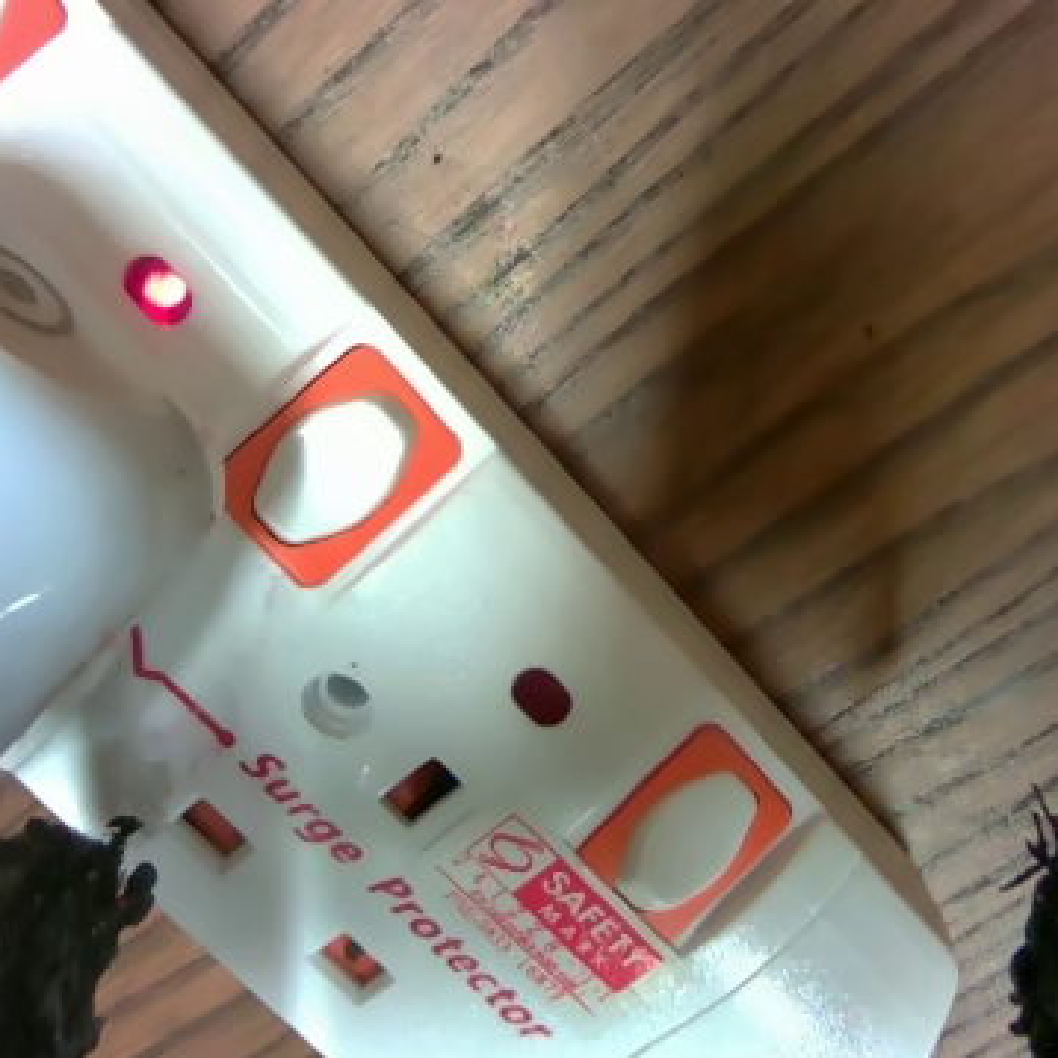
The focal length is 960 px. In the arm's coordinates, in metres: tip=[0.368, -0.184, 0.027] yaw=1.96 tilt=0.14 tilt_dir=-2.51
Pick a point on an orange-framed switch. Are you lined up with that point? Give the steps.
Orange-framed switch: pixel (684, 828)
Where the gripper would land: (581, 828)
Error right in the image ≈ 0.011 m
Error up in the image ≈ -0.001 m
Image right, in the arm's axes = (cos(yaw), sin(yaw)) = (cos(1.96), sin(1.96)) = (-0.379, 0.925)
Image up, in the arm's axes = (-sin(yaw), cos(yaw)) = (-0.925, -0.379)
Move = error right × image right + error up × image up = 0.011 × (-0.379, 0.925) + (-0.001) × (-0.925, -0.379) = (-0.003, 0.011) m
Target = tip + move = (0.368, -0.184) + (-0.003, 0.011) = (0.365, -0.173) m
Distance to move = √((-0.003)² + 0.011²) = 0.011 m
Lined up (within 0.02 m)? 0.011 < 0.02, so yes
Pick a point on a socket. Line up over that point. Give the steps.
Socket: pixel (530, 775)
Where the gripper would land: (581, 828)
Error right in the image ≈ -0.005 m
Error up in the image ≈ 0.005 m
Image right, in the arm's axes = (cos(yaw), sin(yaw)) = (cos(1.96), sin(1.96)) = (-0.379, 0.925)
Image up, in the arm's axes = (-sin(yaw), cos(yaw)) = (-0.925, -0.379)
Move = error right × image right + error up × image up = -0.005 × (-0.379, 0.925) + 0.005 × (-0.925, -0.379) = (-0.003, -0.007) m
Target = tip + move = (0.368, -0.184) + (-0.003, -0.007) = (0.365, -0.191) m
Distance to move = √((-0.003)² + (-0.007)²) = 0.008 m
Already lined up (within 0.02 m)? 0.008 < 0.02, so yes
